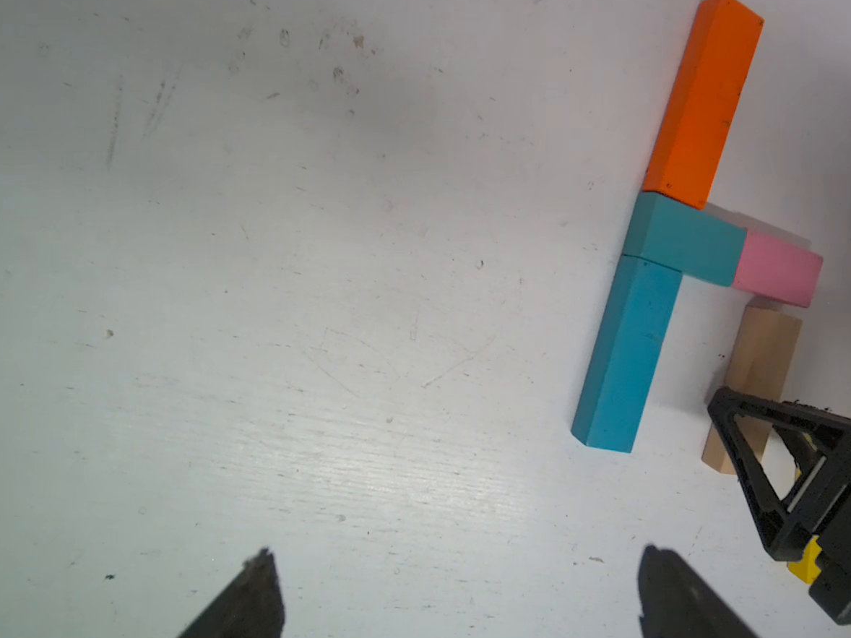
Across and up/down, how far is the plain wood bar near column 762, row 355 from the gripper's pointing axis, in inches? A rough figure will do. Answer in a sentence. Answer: The sideways and vertical offset from the gripper's axis to the plain wood bar near column 762, row 355 is 6 inches right and 2 inches down.
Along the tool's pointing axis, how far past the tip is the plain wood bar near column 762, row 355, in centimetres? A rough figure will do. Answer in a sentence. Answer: Projected onto the approach axis, the distance from the fingertips to the plain wood bar near column 762, row 355 comes to 16 centimetres.
